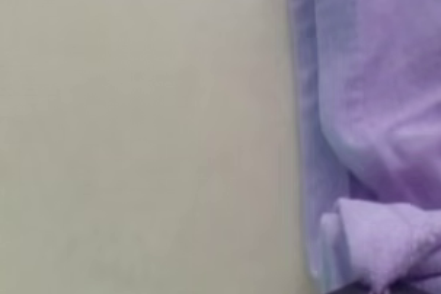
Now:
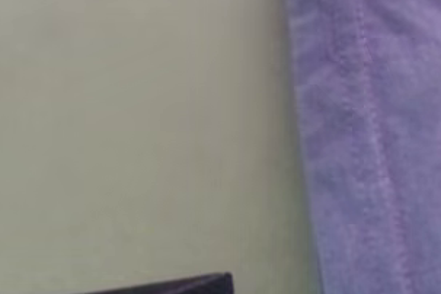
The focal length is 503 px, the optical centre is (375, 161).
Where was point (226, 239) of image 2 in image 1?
[239, 40]
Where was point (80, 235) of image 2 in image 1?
[140, 40]
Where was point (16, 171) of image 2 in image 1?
[98, 6]
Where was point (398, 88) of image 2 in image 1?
out of view
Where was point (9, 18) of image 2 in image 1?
out of view
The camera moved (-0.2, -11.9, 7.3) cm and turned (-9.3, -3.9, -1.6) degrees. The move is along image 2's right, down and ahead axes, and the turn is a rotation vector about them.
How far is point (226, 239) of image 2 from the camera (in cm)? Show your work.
In image 1: (239, 40)
Lens distortion: too large to triangulate
Depth by eye ≈ 14.8 cm
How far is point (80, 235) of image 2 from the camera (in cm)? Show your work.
In image 1: (140, 40)
Lens distortion: too large to triangulate
Depth by eye ≈ 14.0 cm
